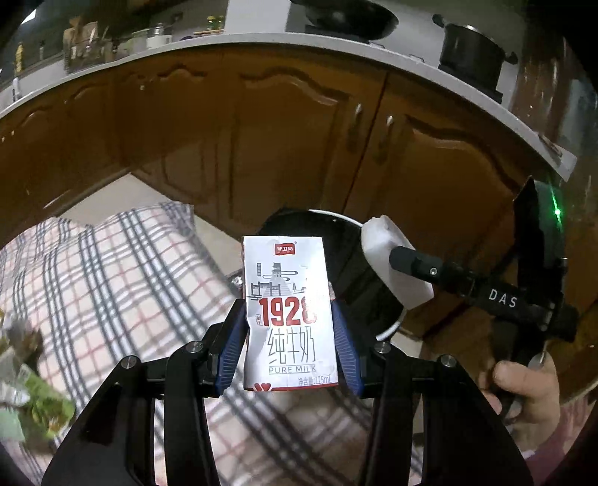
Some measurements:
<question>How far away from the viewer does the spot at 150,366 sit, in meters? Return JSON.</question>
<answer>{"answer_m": 0.067}</answer>
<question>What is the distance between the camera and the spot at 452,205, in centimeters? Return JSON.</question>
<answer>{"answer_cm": 42.2}</answer>
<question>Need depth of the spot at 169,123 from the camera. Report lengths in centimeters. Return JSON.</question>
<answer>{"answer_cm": 74.6}</answer>
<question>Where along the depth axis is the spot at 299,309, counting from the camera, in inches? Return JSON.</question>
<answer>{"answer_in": 4.4}</answer>
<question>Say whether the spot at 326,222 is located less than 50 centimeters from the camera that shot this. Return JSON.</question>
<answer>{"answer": true}</answer>
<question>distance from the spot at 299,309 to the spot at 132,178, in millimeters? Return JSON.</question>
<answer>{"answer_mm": 1530}</answer>
